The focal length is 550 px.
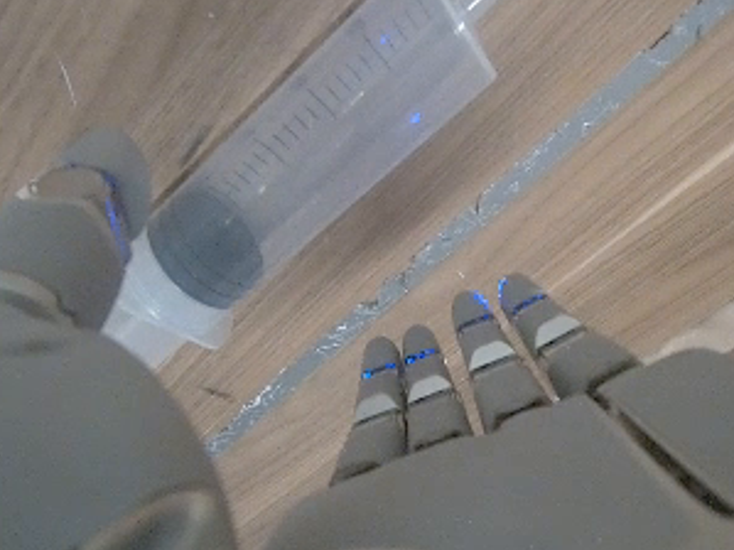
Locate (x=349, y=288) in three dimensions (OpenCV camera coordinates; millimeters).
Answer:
(-8, 8, 317)

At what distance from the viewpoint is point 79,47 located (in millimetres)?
205

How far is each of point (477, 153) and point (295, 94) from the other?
0.314 feet

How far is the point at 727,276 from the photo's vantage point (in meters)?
0.398

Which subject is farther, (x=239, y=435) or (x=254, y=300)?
(x=239, y=435)

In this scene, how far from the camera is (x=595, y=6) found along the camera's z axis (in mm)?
231

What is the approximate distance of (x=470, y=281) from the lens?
13.17 inches

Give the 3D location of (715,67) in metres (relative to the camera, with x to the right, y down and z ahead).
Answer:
(0.176, -0.096, 0.264)

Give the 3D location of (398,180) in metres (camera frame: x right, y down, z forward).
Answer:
(0.017, -0.042, 0.272)

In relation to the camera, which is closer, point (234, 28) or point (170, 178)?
point (234, 28)

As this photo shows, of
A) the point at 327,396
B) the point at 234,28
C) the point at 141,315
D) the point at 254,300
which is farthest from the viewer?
the point at 327,396

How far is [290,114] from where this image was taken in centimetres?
22.5

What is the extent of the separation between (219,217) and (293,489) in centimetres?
30.4

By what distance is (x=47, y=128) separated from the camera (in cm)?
22.2

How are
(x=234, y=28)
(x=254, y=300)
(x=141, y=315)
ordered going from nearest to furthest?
(x=234, y=28), (x=141, y=315), (x=254, y=300)

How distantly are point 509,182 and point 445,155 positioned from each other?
4.4 cm

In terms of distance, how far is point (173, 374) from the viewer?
334 millimetres

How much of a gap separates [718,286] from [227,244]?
1.230 ft

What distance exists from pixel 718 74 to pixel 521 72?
0.112 metres

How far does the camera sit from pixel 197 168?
0.233 meters

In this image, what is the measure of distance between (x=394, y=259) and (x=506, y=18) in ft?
0.419

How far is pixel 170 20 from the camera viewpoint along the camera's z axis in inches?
8.08
